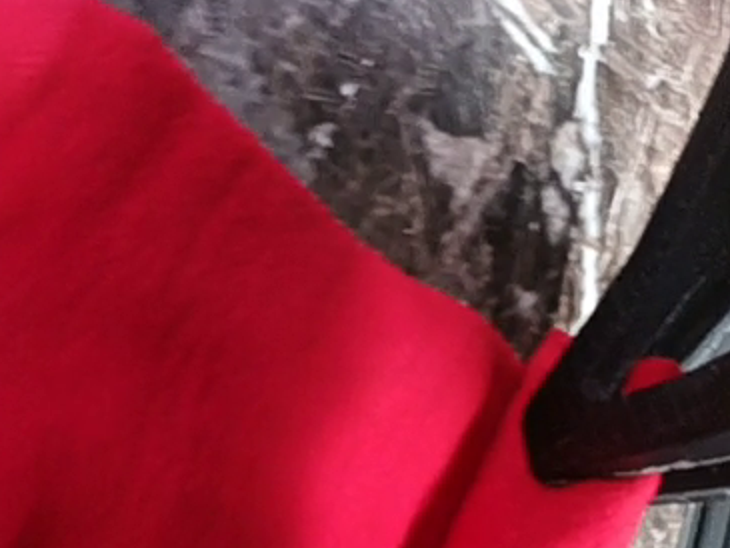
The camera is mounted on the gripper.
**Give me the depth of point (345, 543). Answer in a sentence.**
Seen from the camera, point (345, 543) lies at a depth of 8.9 centimeters.

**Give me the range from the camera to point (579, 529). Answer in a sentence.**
The estimated depth of point (579, 529) from the camera is 9.1 centimeters.

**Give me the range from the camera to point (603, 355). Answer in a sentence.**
From the lens, point (603, 355) is about 9.6 centimeters away.

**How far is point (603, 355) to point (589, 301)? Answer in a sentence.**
Point (603, 355) and point (589, 301) sit about 4.5 centimeters from each other.

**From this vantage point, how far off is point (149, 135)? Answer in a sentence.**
From the lens, point (149, 135) is about 7.6 centimeters away.

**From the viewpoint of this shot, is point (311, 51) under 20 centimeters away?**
Yep

